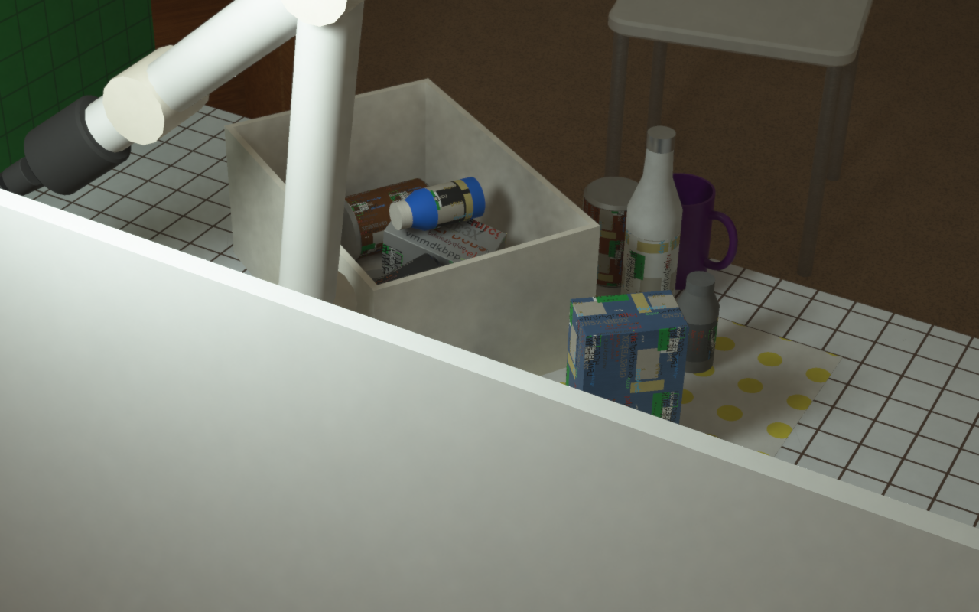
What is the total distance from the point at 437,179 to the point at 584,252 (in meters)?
0.35

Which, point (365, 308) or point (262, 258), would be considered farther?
point (262, 258)

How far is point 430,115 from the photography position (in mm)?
2014

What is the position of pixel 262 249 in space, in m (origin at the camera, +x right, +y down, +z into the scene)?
(-0.255, -0.064, 1.897)

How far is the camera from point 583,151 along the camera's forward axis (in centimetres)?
352.6

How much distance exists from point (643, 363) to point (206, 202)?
0.72 metres

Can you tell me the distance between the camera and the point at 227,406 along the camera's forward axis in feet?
4.47

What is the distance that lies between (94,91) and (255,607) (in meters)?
0.98

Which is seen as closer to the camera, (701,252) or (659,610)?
(659,610)

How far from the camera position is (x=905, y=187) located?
11.248ft

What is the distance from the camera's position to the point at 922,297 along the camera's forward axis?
3.10 m

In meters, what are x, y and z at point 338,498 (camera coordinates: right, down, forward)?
(-0.121, 0.154, 1.349)

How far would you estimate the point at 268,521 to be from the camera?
141.0 cm

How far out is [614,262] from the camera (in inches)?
75.86

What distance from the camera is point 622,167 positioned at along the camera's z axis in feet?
11.40

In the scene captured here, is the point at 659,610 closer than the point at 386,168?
Yes

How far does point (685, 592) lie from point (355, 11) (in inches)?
21.56

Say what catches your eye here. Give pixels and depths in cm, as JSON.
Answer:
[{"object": "box", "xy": [629, 350], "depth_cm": 160.3}]
